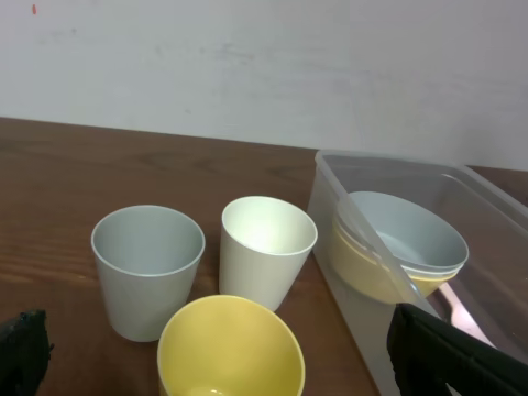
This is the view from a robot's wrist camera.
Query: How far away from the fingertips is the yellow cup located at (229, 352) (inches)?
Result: 5.8 in.
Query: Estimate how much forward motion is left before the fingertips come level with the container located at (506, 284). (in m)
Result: 0.197 m.
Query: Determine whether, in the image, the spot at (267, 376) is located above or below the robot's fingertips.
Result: Below.
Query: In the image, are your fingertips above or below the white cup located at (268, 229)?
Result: Below.
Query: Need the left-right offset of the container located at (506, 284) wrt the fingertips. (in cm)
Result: 28.1 cm right.
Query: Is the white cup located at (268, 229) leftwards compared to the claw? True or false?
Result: False.
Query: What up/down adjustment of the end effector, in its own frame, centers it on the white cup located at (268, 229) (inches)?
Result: 3.7 in down.
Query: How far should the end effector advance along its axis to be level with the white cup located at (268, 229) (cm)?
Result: 20.6 cm.
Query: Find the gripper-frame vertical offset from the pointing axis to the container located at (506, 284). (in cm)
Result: 14.9 cm down.
